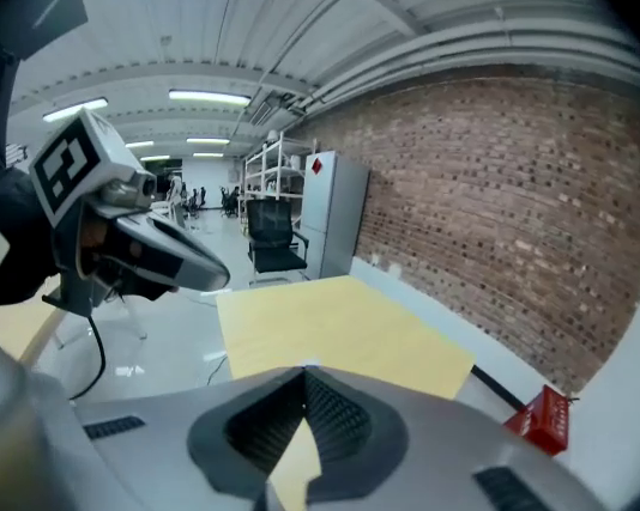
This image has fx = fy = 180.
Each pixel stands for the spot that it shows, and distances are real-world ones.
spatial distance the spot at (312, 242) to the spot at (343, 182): 74 centimeters
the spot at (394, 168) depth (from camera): 176 centimeters
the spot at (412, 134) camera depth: 153 centimeters
